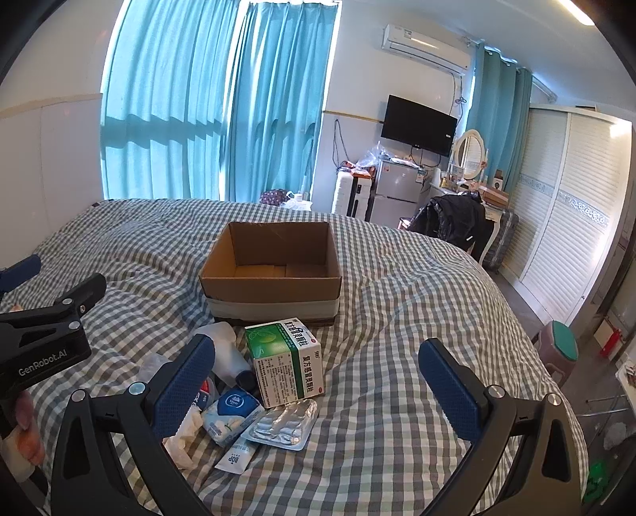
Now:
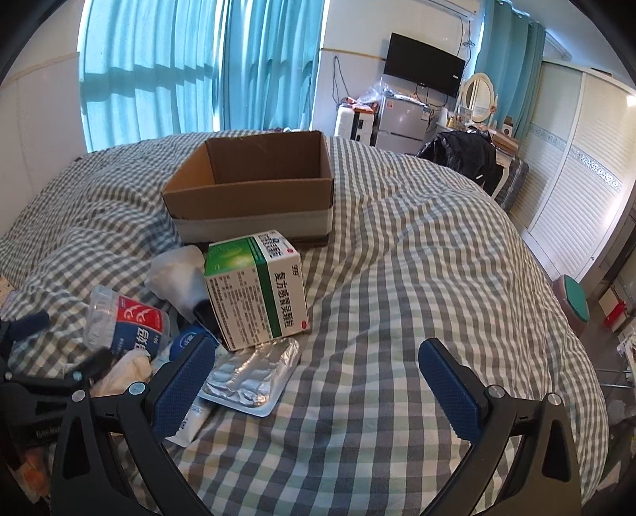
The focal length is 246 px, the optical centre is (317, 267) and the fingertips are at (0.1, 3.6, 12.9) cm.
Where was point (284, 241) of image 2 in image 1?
[306, 330]
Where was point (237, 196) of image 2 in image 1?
[266, 288]
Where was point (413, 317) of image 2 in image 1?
[398, 383]
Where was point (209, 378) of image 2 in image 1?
[255, 427]
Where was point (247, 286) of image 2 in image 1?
[283, 365]
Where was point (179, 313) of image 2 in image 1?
[219, 378]
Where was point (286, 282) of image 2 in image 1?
[310, 362]
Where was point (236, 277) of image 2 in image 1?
[277, 359]
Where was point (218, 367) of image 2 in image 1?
[259, 419]
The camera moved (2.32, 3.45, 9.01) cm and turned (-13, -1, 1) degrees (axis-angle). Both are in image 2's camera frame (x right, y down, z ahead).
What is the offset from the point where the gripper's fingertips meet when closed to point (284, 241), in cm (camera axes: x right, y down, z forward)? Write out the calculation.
Same point in image 1: (306, 330)
Lens distortion: too large to triangulate
Depth by eye ≈ 22.5 cm
Right of the camera = (x - centre x) · depth / focal length = (284 - 317) · 22.5 / 246 = -3.0 cm
Down from the camera = (y - centre y) · depth / focal length = (241 - 267) · 22.5 / 246 = -2.4 cm
Offset = (right, down, depth) - fingertips = (-3.0, -2.4, 22.5) - (0.1, 3.6, 12.9) = (-3.1, -6.0, 9.6) cm
Between the fingers? no
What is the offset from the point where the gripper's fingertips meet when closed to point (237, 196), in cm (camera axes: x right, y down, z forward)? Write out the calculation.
Same point in image 1: (266, 288)
Lens distortion: too large to triangulate
Depth by eye ≈ 27.2 cm
Right of the camera ≈ -9.4 cm
Down from the camera ≈ -8.4 cm
Offset = (right, down, depth) - fingertips = (-9.4, -8.4, 27.2) - (0.1, 3.6, 12.9) = (-9.5, -12.0, 14.3) cm
Between the fingers? no
